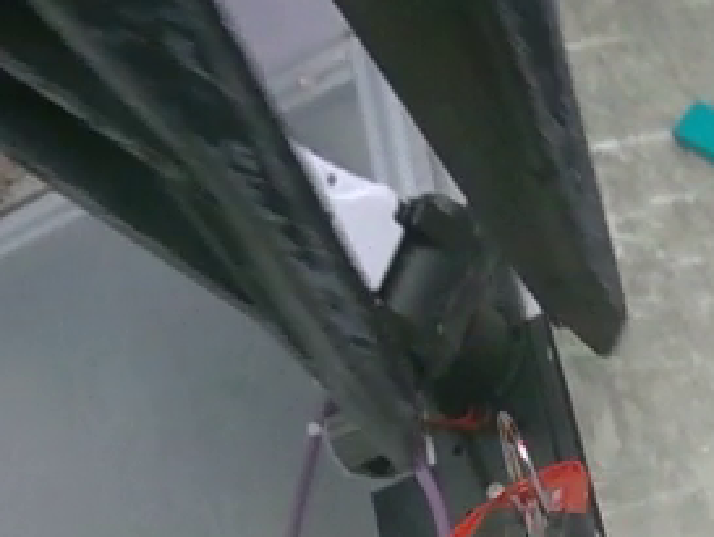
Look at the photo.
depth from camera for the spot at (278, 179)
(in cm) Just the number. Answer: 12.8
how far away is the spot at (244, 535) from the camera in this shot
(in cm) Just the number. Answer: 70.0
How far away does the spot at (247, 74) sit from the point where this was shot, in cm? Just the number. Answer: 12.4
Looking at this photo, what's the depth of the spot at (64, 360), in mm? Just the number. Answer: 855
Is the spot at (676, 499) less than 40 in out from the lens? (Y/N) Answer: Y
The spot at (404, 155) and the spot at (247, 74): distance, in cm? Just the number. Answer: 65.0
